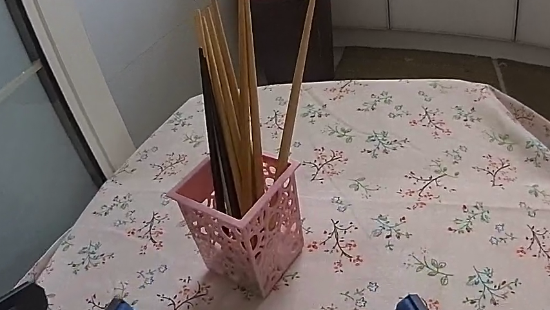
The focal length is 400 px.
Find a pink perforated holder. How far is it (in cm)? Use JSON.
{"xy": [253, 248], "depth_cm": 29.6}
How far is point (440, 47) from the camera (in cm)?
110.3
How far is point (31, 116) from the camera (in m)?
0.414
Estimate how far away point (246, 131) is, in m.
0.316
